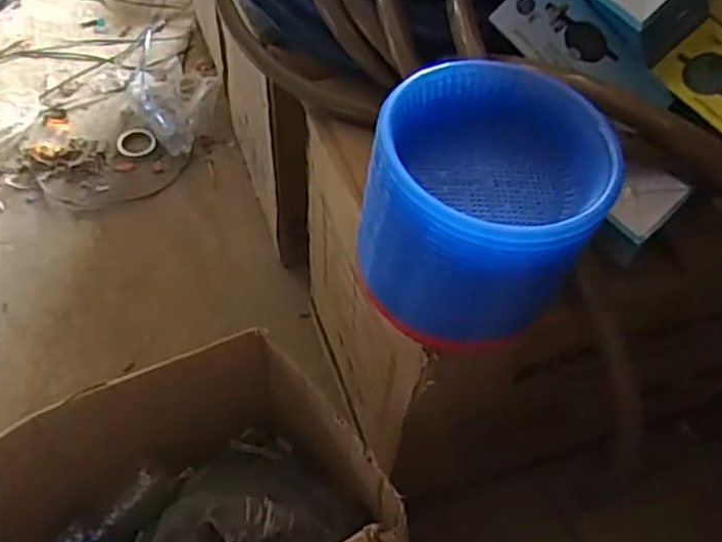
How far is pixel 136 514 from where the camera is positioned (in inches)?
32.30

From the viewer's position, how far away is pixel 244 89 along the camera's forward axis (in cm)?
138.5

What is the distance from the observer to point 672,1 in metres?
0.612

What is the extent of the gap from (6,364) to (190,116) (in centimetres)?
60.9

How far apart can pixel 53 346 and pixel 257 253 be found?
0.371 meters

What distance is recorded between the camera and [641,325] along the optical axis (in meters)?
0.710

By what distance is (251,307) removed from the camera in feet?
3.962

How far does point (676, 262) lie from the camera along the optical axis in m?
0.671

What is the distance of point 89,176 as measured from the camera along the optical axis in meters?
1.365

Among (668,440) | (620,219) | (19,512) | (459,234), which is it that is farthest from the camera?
(668,440)

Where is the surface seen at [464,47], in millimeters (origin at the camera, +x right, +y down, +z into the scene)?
(101, -218, 694)

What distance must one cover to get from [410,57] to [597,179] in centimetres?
30.2

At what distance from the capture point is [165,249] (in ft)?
4.201

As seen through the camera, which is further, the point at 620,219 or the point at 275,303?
the point at 275,303

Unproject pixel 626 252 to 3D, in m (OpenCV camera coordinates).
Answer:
(0.247, -0.018, 0.662)

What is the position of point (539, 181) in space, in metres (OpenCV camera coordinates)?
(0.136, -0.068, 0.539)

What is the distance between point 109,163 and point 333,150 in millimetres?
772

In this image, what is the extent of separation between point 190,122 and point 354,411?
722mm

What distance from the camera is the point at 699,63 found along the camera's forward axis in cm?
65.8

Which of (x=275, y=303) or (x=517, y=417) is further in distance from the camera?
(x=275, y=303)

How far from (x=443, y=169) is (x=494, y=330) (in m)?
0.145

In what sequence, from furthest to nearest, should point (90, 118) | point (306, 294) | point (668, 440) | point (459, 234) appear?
point (90, 118) > point (306, 294) > point (668, 440) > point (459, 234)

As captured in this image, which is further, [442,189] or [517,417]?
[517,417]
